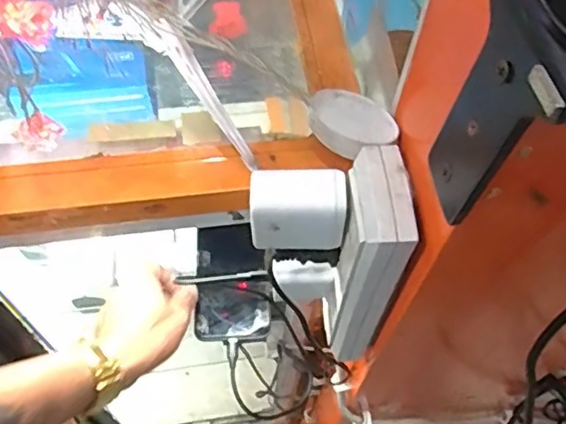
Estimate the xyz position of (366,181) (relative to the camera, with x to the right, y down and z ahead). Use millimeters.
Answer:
(47, -17, 333)

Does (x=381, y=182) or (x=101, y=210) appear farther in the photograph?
(x=101, y=210)

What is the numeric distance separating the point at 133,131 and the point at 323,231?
0.144 meters

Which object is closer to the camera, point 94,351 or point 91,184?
point 91,184

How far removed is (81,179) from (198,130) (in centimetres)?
8.1

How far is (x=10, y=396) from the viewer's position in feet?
1.302

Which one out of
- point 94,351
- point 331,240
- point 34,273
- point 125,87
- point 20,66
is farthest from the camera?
point 34,273

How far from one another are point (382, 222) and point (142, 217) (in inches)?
6.15

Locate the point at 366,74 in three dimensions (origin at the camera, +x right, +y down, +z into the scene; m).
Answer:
(0.070, -0.115, 0.493)

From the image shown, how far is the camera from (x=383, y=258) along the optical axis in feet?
1.062

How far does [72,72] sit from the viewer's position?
0.628 m

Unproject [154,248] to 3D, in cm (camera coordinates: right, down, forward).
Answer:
(-16.5, 4.8, 76.7)

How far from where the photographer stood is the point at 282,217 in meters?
0.341

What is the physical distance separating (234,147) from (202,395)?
809 mm

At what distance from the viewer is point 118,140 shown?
0.392 metres

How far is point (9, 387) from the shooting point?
401mm

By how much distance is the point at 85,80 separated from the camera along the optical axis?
0.636 meters

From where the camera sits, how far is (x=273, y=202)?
337mm

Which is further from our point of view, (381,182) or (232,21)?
(232,21)

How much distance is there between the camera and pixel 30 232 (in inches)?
14.76

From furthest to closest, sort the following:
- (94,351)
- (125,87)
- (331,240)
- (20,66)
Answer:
1. (125,87)
2. (20,66)
3. (94,351)
4. (331,240)

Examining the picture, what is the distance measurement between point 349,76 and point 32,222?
237mm

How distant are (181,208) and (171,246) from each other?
40.7 centimetres
